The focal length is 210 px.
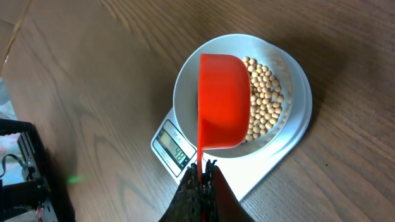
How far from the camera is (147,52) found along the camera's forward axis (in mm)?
369

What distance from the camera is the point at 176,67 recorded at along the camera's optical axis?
332mm

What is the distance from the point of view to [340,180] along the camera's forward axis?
0.210m

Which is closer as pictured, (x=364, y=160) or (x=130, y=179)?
(x=364, y=160)

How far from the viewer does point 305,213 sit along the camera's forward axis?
0.731ft

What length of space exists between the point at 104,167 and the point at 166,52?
25.3 centimetres

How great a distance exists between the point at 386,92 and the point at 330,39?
3.00 inches

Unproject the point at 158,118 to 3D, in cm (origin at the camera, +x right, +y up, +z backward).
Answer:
(-6.5, -1.3, -34.1)

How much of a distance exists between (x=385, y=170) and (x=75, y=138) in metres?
0.523

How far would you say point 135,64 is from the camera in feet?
1.250

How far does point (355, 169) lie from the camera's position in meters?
0.205

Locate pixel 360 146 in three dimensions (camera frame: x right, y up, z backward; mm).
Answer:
(164, -35, -204)

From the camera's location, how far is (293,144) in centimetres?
21.6

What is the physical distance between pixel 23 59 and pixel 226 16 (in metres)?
0.690

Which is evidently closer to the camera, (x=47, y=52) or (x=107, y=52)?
(x=107, y=52)

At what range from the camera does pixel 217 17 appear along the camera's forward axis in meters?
0.303

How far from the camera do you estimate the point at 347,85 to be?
0.705 feet

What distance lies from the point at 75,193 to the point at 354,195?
0.490 m

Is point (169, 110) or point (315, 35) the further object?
point (169, 110)

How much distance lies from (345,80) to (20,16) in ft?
3.015

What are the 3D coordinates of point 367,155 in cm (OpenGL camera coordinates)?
(16.8, -4.4, -20.1)

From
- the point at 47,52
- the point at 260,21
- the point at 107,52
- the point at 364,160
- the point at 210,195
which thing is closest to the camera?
the point at 210,195

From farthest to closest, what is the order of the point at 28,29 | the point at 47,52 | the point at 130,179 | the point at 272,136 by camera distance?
the point at 28,29 → the point at 47,52 → the point at 130,179 → the point at 272,136
